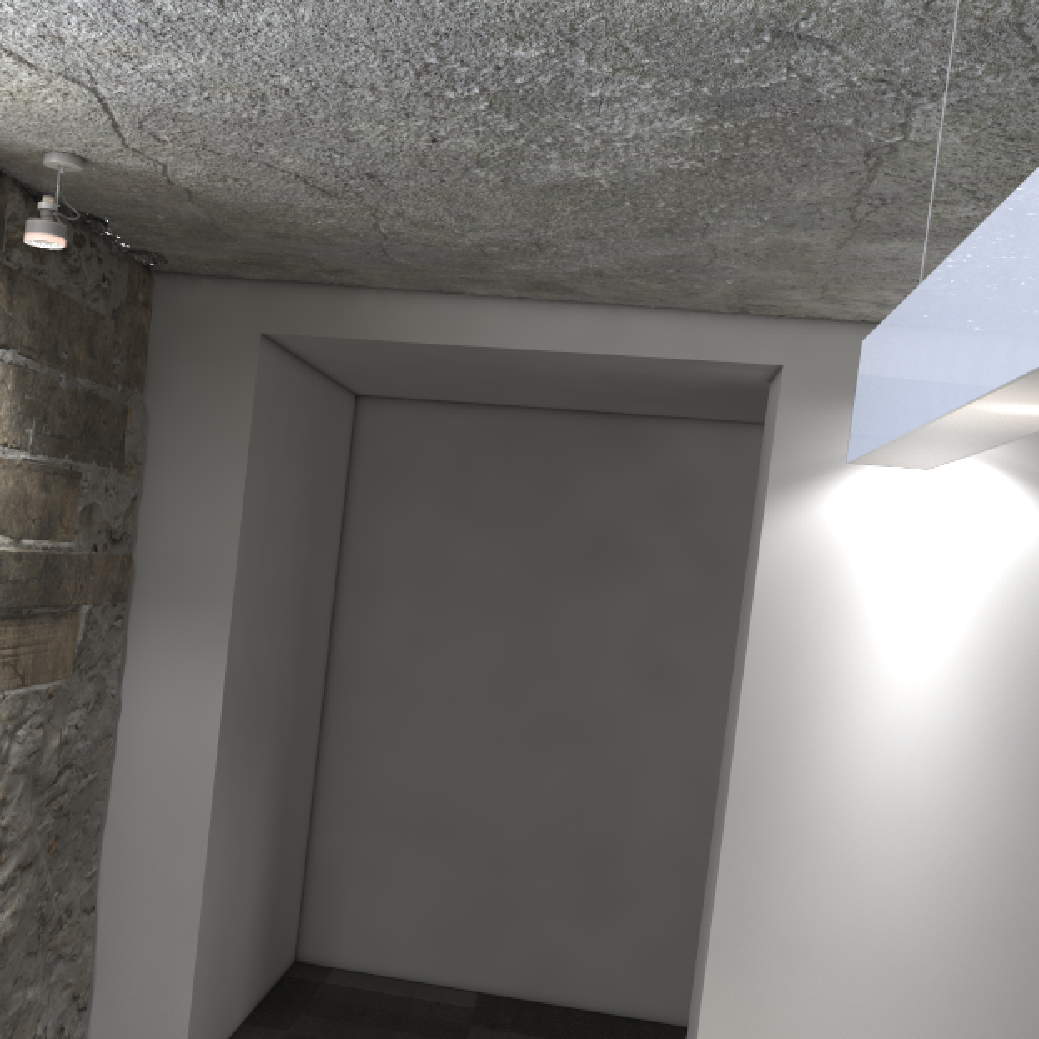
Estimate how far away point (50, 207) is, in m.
2.66
